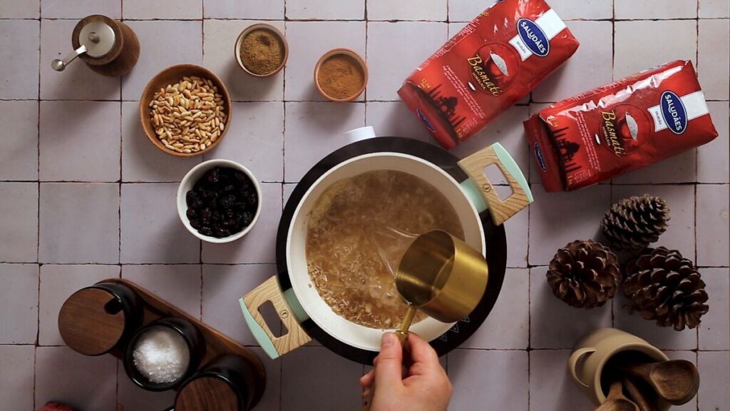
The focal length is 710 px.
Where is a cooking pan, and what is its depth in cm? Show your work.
Position in the image: (296, 235)
Edges: (250, 329), (507, 153)
Size in pixels = √((507 - 250)² + (329 - 153)²) = 311 px
Physical size ≈ 33.6 cm
Depth = focal length × physical size / size in pixels = 710 × 33.6 / 311 = 76.7 cm
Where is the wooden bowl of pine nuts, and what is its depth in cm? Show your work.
Position in the image: (185, 110)
Edges: (152, 142), (219, 78)
Size in pixels = √((219 - 152)² + (142 - 78)²) = 93 px
Physical size ≈ 11.2 cm
Depth = focal length × physical size / size in pixels = 710 × 11.2 / 93 = 85.5 cm
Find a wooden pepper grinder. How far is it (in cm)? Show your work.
Position in the image: (103, 46)
Edges: (53, 60), (139, 48)
Size in pixels = √((139 - 53)² + (60 - 48)²) = 87 px
Physical size ≈ 10.4 cm
Depth = focal length × physical size / size in pixels = 710 × 10.4 / 87 = 84.9 cm
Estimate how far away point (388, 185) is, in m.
0.82
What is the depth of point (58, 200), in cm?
90.1
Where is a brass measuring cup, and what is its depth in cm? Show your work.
Position in the image: (439, 280)
Edges: (397, 335), (467, 244)
Size in pixels = √((467 - 397)² + (335 - 244)²) = 115 px
Physical size ≈ 11.6 cm
Depth = focal length × physical size / size in pixels = 710 × 11.6 / 115 = 71.6 cm
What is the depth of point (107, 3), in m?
0.90
